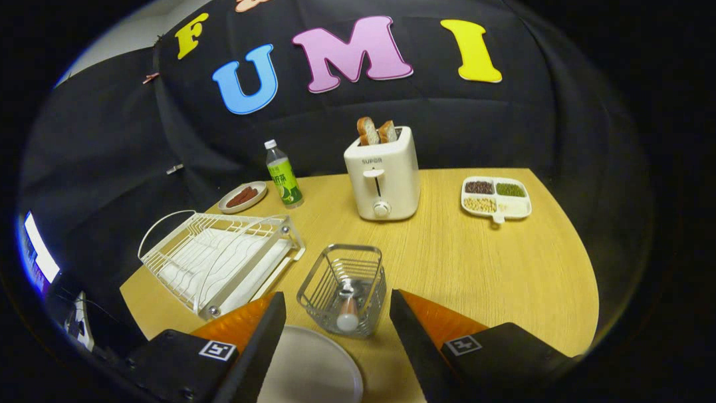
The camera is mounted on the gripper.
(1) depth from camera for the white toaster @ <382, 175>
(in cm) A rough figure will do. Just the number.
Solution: 37
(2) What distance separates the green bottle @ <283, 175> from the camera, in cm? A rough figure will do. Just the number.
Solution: 52
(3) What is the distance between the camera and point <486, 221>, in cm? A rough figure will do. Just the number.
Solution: 36
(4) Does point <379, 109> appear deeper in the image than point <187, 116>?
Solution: no
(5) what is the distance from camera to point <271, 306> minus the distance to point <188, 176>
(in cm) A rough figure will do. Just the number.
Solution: -83
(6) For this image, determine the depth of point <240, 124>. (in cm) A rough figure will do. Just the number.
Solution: 76
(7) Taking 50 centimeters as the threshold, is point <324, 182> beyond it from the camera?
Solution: yes
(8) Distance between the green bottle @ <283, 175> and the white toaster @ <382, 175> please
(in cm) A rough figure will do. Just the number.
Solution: 28
